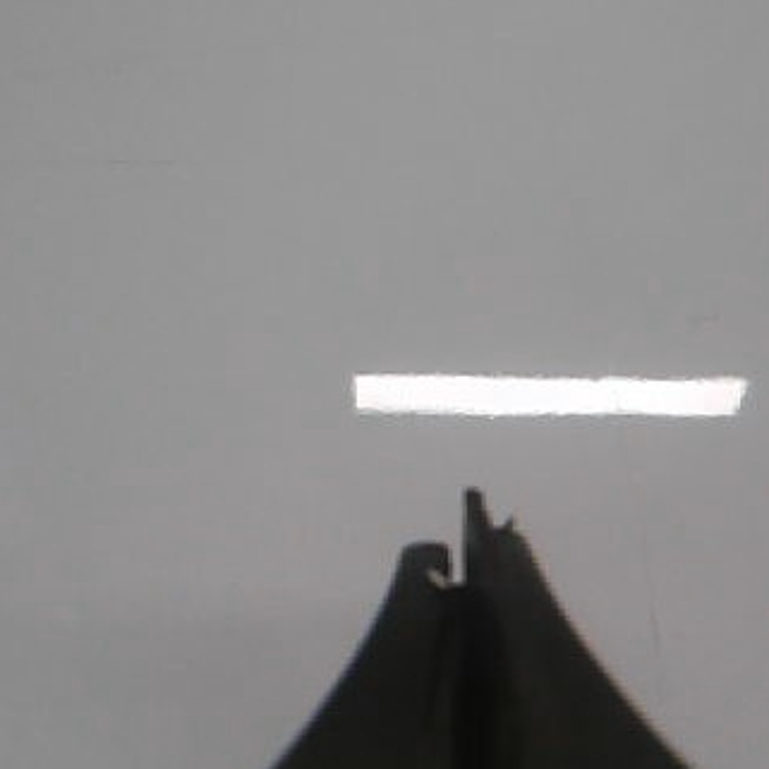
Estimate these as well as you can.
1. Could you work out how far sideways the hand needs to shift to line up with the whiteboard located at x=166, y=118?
9.8 centimeters left
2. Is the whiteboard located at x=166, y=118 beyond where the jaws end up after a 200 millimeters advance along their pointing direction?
yes
